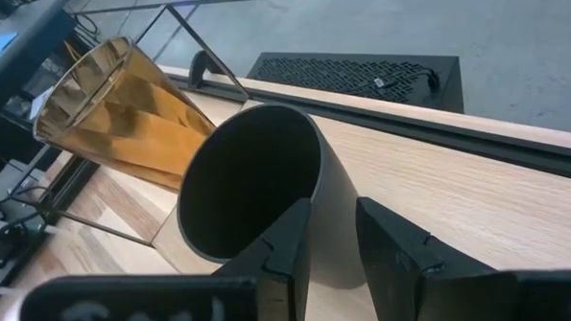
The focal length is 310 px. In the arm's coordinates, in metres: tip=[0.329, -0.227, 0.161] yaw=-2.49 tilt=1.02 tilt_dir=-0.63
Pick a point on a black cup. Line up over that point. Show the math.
Black cup: at (254, 192)
Going straight down, the gripper lands at: (407, 288)
Error right in the image ≈ -0.065 m
Error up in the image ≈ 0.042 m
Image right, in the arm's axes = (cos(yaw), sin(yaw)) = (cos(-2.49), sin(-2.49)) = (-0.795, -0.606)
Image up, in the arm's axes = (-sin(yaw), cos(yaw)) = (0.606, -0.795)
Move = error right · image right + error up · image up = -0.065 · (-0.795, -0.606) + 0.042 · (0.606, -0.795) = (0.077, 0.006) m
Goal = tip + move = (0.329, -0.227) + (0.077, 0.006) = (0.406, -0.221) m
Length of the move = √(0.077² + 0.006²) = 0.077 m
Lined up already (within 0.02 m)? 0.077 ≥ 0.02, so no
